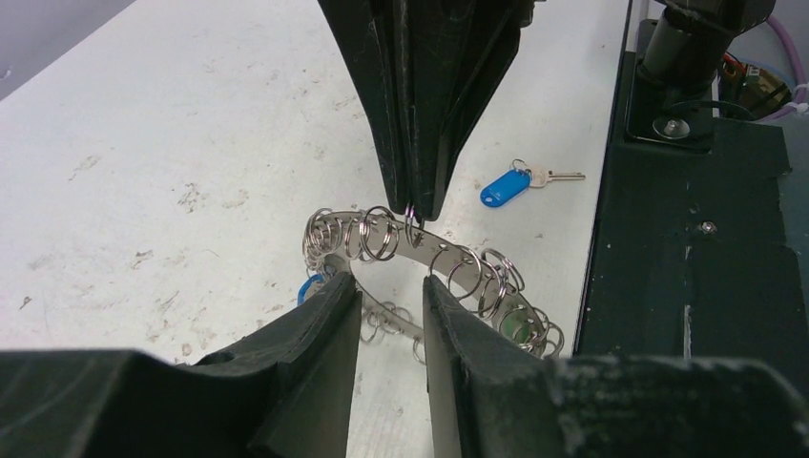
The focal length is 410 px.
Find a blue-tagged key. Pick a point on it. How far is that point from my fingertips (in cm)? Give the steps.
Where the fingertips would meet: pixel (388, 281), depth: about 14.9 cm
Blue-tagged key: pixel (512, 183), depth: about 35.3 cm
Forward = object depth - fingertip depth = 35.3 - 14.9 = 20.4 cm
Right of the fingertips: about 9.9 cm
Down from the fingertips: about -6.0 cm
Total distance = sqrt(forward^2 + right^2 + down^2) = sqrt(20.4^2 + 9.9^2 + (-6.0)^2) = 23.5 cm
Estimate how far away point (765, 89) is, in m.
0.40
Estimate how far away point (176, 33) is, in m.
0.56
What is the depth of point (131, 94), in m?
0.49
